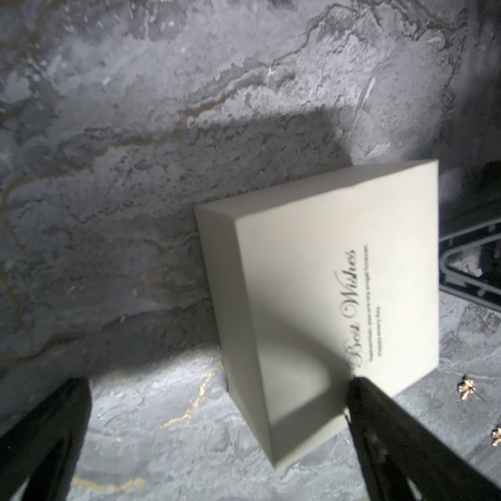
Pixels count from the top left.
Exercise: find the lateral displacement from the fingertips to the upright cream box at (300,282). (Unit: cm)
2.3 cm to the right to line up with the upright cream box at (300,282).

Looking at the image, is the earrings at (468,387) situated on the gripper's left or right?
The earrings at (468,387)? right.

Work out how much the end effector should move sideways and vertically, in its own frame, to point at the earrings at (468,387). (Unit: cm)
The sideways and vertical offset from the gripper's axis to the earrings at (468,387) is 17.1 cm to the right and 8.5 cm down.

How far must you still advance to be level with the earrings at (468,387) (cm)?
6.5 cm more.

